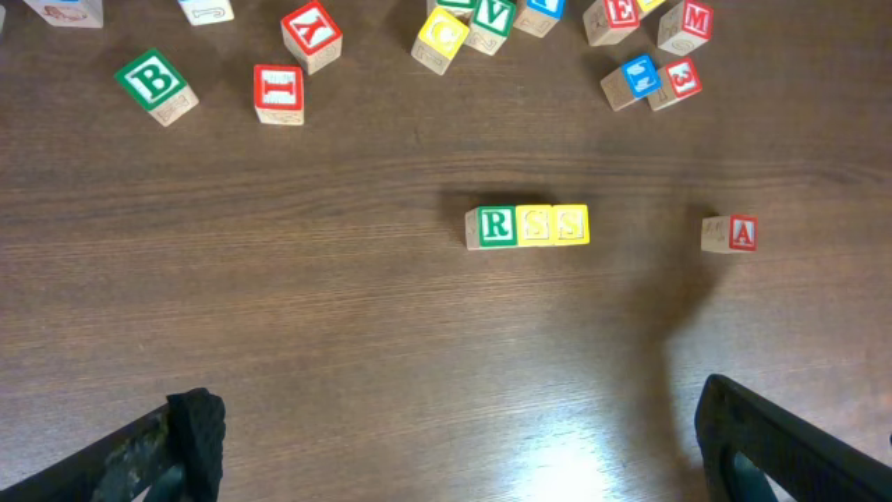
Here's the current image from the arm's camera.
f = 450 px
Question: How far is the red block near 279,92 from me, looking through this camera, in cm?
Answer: 30.1

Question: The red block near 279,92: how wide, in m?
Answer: 0.031

